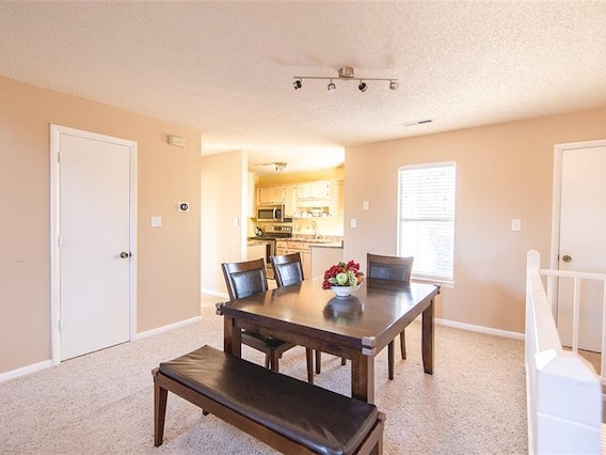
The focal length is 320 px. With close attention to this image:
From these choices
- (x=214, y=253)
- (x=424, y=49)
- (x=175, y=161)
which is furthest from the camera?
(x=214, y=253)

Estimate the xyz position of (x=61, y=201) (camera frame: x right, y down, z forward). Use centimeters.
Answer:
(-208, -22, 269)

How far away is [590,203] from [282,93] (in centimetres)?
307

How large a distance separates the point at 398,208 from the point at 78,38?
3.60 m

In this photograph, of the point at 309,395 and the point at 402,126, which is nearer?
the point at 309,395

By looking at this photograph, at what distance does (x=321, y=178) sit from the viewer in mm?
6793

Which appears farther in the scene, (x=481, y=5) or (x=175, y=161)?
(x=175, y=161)

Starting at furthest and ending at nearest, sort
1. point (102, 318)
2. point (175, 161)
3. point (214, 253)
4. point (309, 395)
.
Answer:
point (214, 253), point (175, 161), point (102, 318), point (309, 395)

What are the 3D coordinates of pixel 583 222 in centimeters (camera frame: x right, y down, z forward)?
(269, -5, 320)

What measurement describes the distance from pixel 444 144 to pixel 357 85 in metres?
1.82

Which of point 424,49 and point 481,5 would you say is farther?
point 424,49

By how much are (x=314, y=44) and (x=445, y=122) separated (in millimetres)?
2112

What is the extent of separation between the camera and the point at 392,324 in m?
1.66

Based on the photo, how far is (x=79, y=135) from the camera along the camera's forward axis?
2798 millimetres

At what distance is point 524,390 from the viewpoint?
7.89 ft

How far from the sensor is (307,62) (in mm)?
2188

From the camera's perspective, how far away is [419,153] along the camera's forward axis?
4051 mm

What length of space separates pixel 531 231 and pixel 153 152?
406 centimetres

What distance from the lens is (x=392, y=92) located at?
270 centimetres

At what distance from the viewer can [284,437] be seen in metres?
1.25

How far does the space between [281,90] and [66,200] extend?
2.07 metres

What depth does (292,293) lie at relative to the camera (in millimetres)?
2352

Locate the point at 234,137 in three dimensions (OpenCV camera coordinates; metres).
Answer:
(-0.89, -1.17, 4.13)
